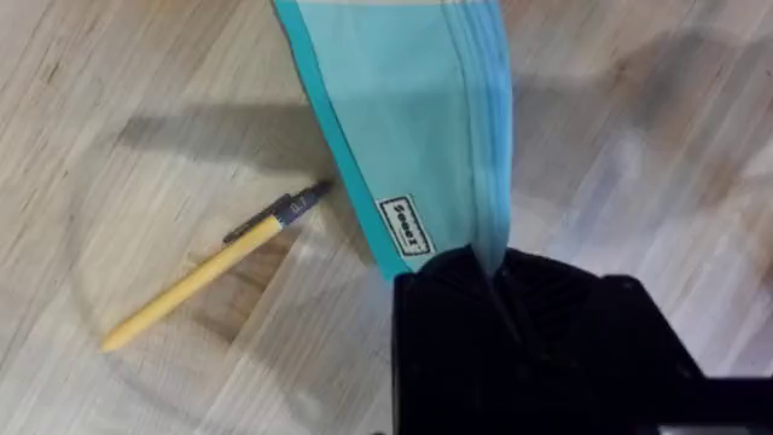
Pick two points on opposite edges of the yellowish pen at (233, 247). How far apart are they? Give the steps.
Physical size: about 14.7 cm
Endpoints: (102, 343), (327, 180)
Apparent size = sqrt((327 - 102)^2 + (343 - 180)^2) = 278 px
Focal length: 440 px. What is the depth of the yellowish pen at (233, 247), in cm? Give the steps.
Distance = focal length * physical size / apparent size = 440 * 14.7 / 278 = 23.3 cm
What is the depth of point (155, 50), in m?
0.228
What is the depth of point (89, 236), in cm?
23.0
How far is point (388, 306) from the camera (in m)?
0.266
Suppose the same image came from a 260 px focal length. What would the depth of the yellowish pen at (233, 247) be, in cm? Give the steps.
Distance = focal length * physical size / apparent size = 260 * 14.7 / 278 = 13.7 cm
